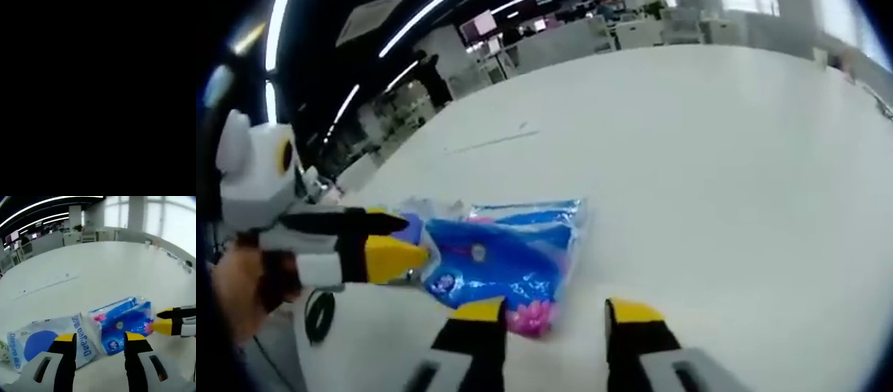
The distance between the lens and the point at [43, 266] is 16 inches.
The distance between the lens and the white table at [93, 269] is 14 inches.
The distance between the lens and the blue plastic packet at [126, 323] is 7 inches.
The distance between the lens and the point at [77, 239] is 95 inches.
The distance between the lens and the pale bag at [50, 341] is 5 inches.
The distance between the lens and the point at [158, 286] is 11 inches.
